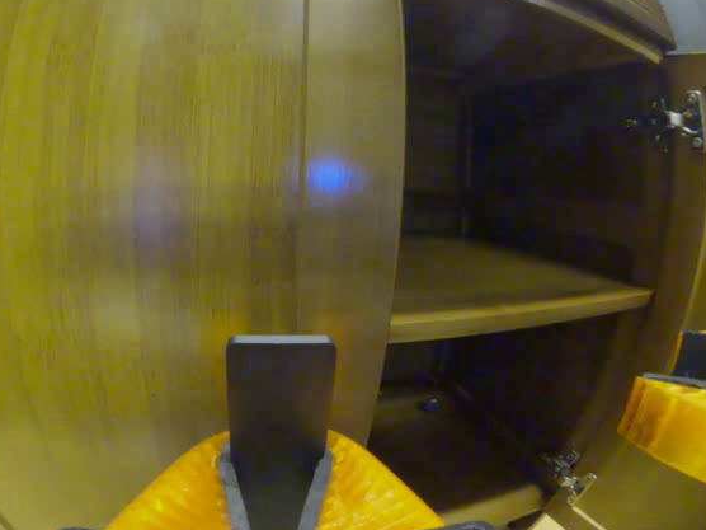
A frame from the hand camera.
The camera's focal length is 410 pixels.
Can you tell how far the spot at pixel 262,348 is from the camera, in centimetres? Tell me briefly.
Answer: Looking through the camera, the spot at pixel 262,348 is about 9.1 cm away.
Can you tell how far the spot at pixel 262,458 is from the camera, in centimetres? Tell me briefly.
Answer: Looking through the camera, the spot at pixel 262,458 is about 9.5 cm away.
Can you tell how far the spot at pixel 290,345 is from the camera, in centimetres? Tell me briefly.
Answer: Looking through the camera, the spot at pixel 290,345 is about 9.2 cm away.
Can you tell how far the spot at pixel 260,398 is from the camera, in centimetres? Tell me briefly.
Answer: Looking through the camera, the spot at pixel 260,398 is about 9.3 cm away.
Can you tell how far the spot at pixel 353,511 is from the camera, in centimetres? Tell me briefly.
Answer: Looking through the camera, the spot at pixel 353,511 is about 7.8 cm away.
